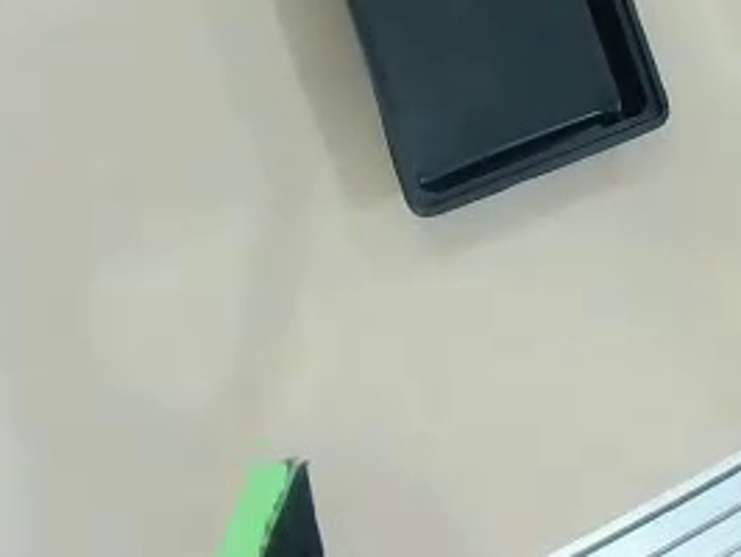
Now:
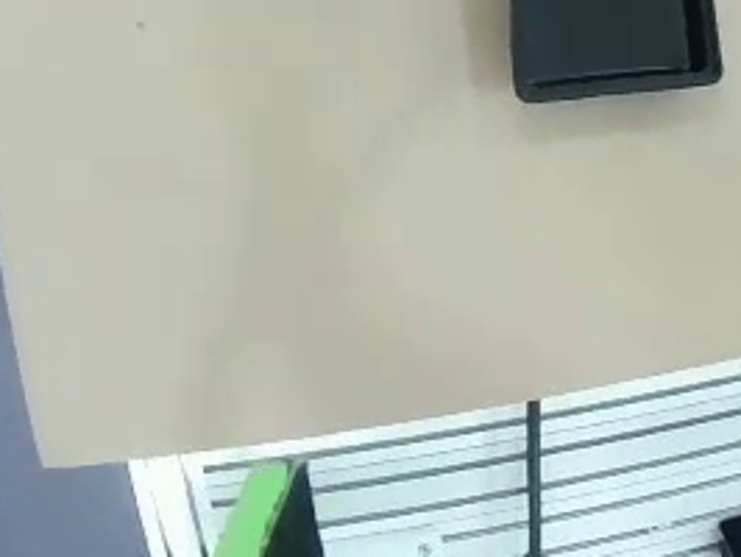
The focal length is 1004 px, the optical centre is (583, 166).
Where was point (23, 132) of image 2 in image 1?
out of view
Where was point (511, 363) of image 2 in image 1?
[488, 532]
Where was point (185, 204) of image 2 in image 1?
[26, 454]
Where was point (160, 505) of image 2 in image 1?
out of view
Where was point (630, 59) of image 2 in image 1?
[545, 115]
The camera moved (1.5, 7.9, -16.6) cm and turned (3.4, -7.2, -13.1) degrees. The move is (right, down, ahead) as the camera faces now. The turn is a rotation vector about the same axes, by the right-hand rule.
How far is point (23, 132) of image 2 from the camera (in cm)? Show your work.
In image 1: out of view, so can't triangulate
Estimated depth ≈ 56.8 cm
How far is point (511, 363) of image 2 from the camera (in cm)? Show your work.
In image 1: (488, 532)
Lens distortion: too large to triangulate
Estimated depth ≈ 65.1 cm
